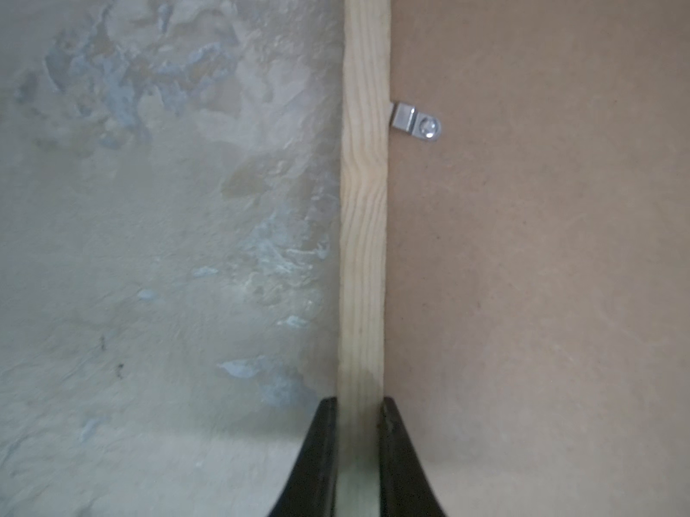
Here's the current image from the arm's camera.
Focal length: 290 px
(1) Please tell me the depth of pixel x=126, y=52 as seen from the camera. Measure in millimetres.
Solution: 107 mm
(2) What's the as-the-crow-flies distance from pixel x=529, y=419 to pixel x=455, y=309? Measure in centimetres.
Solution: 5 cm
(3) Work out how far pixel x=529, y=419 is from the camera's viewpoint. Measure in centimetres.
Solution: 11 cm
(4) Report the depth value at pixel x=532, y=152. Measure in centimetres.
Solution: 10 cm
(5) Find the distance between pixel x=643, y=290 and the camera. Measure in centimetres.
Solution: 10 cm
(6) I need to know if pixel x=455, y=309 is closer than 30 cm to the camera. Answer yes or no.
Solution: yes
